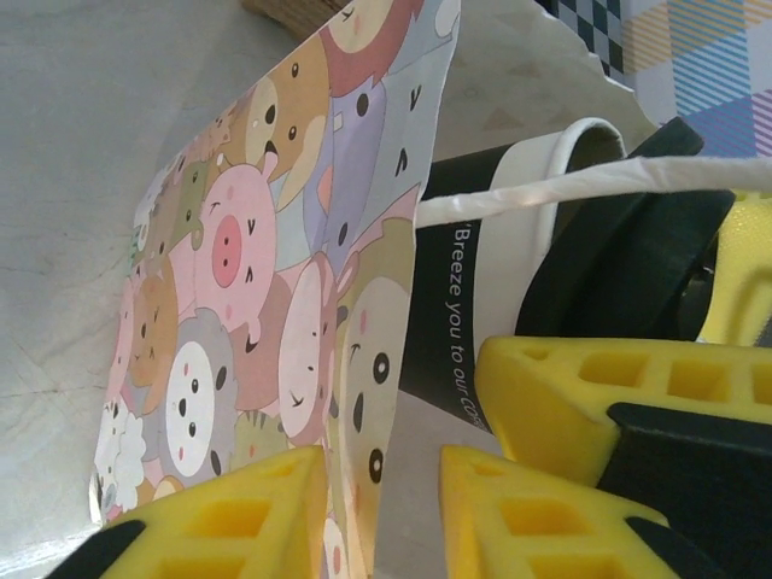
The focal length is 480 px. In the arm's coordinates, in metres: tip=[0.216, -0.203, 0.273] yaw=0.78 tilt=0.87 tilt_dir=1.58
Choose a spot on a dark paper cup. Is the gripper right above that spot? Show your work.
Dark paper cup: at (484, 241)
Spot straight below the gripper: (246, 430)
Error right in the picture ≈ 0.023 m
Error up in the picture ≈ 0.048 m
Picture right, in the arm's axes = (cos(yaw), sin(yaw)) = (cos(0.78), sin(0.78)) = (0.711, 0.703)
Picture up, in the arm's axes = (-sin(yaw), cos(yaw)) = (-0.703, 0.711)
Move = error right × picture right + error up × picture up = 0.023 × (0.711, 0.703) + 0.048 × (-0.703, 0.711) = (-0.017, 0.050) m
Target = tip + move = (0.216, -0.203) + (-0.017, 0.050) = (0.199, -0.153) m
Length of the move = √((-0.017)² + 0.050²) = 0.053 m
Lined up (within 0.02 m)? 0.053 ≥ 0.02, so no
